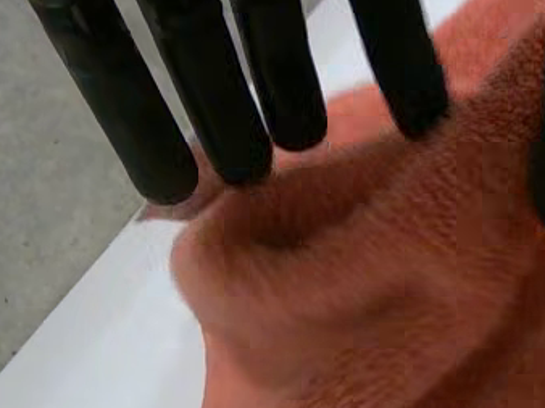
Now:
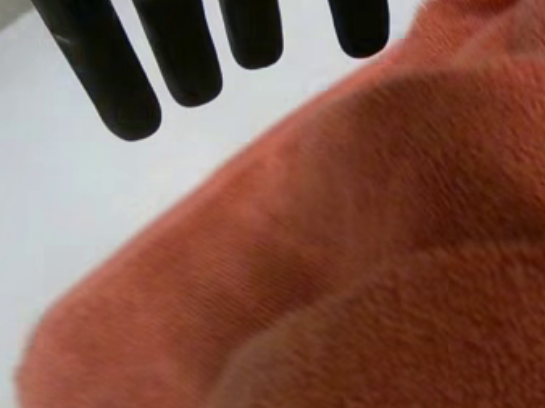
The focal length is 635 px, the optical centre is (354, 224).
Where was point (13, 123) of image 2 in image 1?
[134, 375]
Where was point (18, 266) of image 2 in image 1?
out of view
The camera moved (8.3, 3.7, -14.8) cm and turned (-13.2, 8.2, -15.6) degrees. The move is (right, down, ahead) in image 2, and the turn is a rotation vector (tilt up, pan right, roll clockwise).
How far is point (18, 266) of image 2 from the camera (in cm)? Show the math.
Same point in image 1: out of view, so can't triangulate
Depth ~ 30.1 cm
